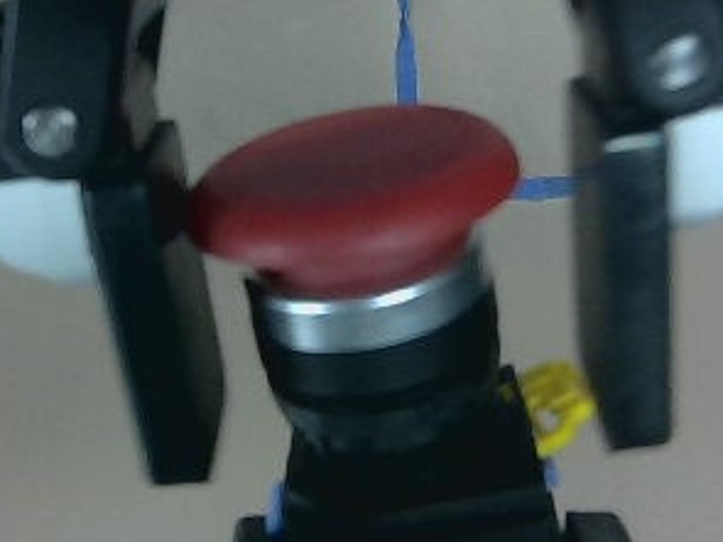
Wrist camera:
please estimate depth for pixel [648, 145]
a: 273 mm
b: 117 mm
c: 179 mm

b

Estimate how far from the lens pixel [547, 74] is.
a: 263 mm
b: 538 mm

b

How far is pixel [650, 364] away from pixel [273, 354]?
a: 28 mm
b: 70 mm
c: 45 mm
d: 111 mm

c

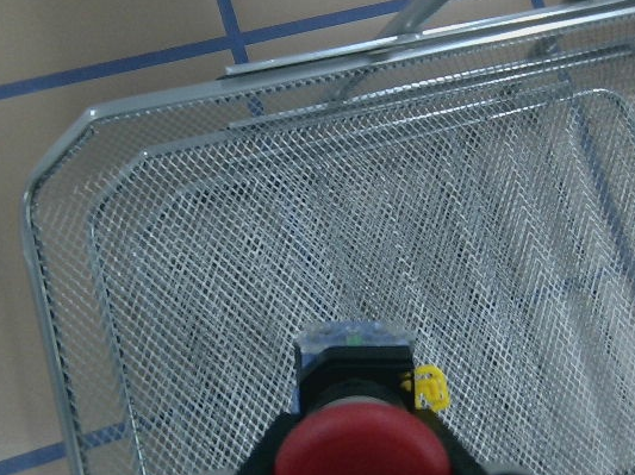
please estimate depth for pixel [323, 245]
a: 102 mm
b: 638 mm
c: 188 mm
d: 346 mm

d

Estimate how far from the lens pixel [118, 91] is.
a: 1287 mm
b: 378 mm
c: 698 mm

b

How far is pixel [492, 267] away from pixel [94, 116]?
a: 88 mm
b: 259 mm
c: 443 mm
d: 151 mm

b

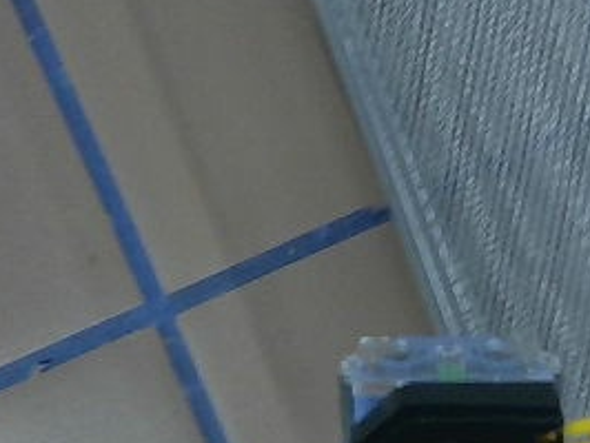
please estimate depth for pixel [231, 264]
a: 222 mm
b: 472 mm

b

Estimate how far from the lens pixel [280, 153] is.
a: 262 mm
b: 468 mm

b

How far is pixel [143, 111] away from pixel [16, 408]?
a: 101 mm
b: 146 mm

b

